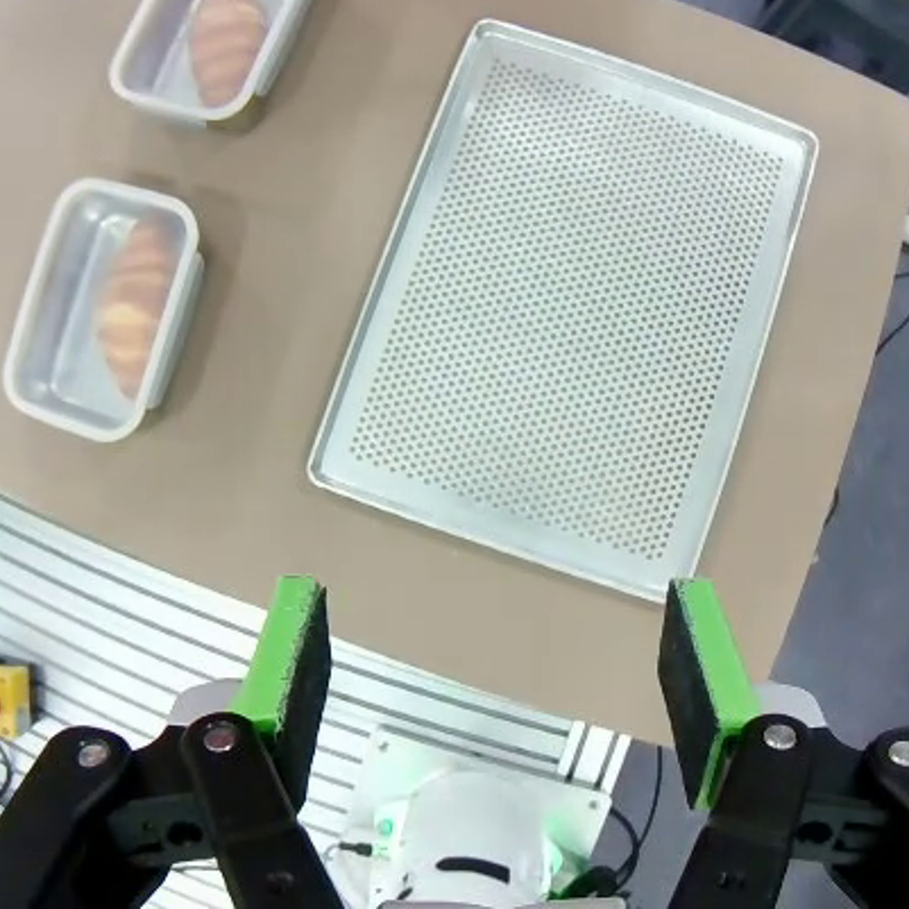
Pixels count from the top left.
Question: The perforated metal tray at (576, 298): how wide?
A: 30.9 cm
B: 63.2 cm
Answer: A

